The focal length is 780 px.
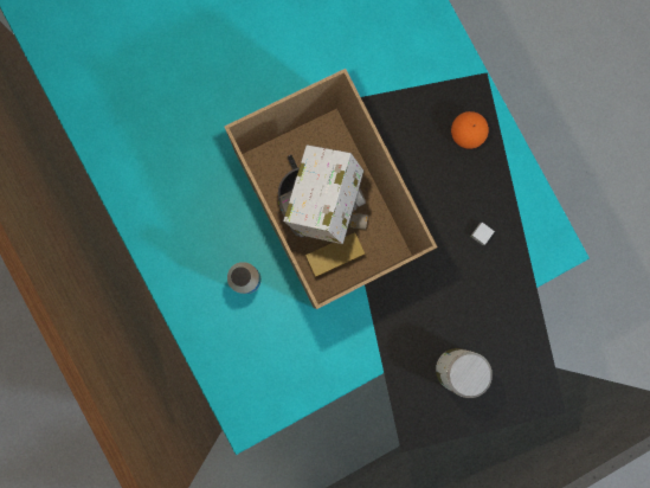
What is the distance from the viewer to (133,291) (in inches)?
69.29

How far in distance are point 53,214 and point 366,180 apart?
0.561 meters

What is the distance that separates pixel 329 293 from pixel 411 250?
160mm

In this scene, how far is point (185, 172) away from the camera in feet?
4.496

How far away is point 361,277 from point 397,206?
0.511 feet

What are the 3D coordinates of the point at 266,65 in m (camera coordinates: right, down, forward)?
(-0.102, -0.315, 1.390)

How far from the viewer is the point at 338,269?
1364mm

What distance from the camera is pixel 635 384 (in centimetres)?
210.7

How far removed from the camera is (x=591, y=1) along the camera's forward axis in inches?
86.02

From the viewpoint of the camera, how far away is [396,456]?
1985mm

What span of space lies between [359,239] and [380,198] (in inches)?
3.25

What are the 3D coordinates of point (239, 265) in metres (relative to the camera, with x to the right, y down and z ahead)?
(-0.134, 0.035, 1.243)

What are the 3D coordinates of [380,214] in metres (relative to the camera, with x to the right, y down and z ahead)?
(0.098, -0.051, 1.374)

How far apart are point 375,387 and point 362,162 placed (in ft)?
2.888

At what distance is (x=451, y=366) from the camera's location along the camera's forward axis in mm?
1252

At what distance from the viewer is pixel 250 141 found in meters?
1.310

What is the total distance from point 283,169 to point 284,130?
68 mm

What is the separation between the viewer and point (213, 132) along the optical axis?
1378 mm
